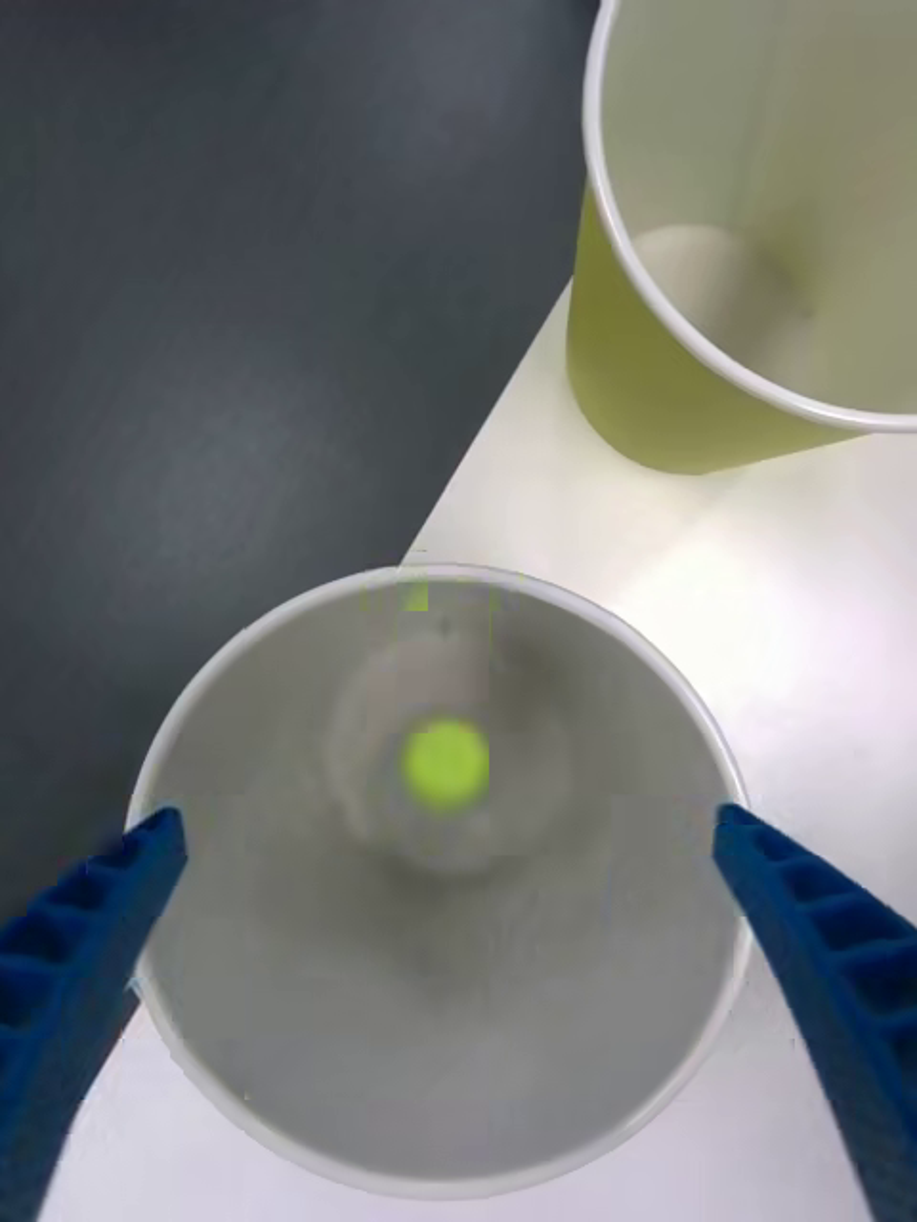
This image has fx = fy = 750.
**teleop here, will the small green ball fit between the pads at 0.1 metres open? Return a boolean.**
true

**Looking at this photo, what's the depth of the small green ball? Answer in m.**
0.469

